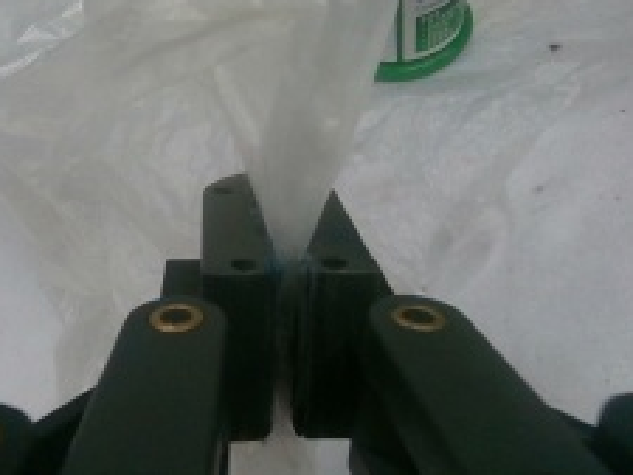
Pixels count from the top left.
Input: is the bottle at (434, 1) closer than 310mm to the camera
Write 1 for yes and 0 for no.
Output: 1
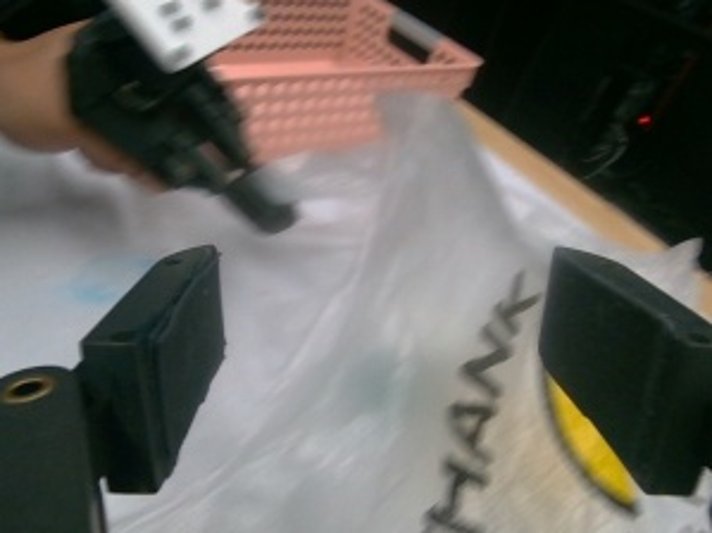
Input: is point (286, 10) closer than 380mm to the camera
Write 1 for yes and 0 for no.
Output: 0
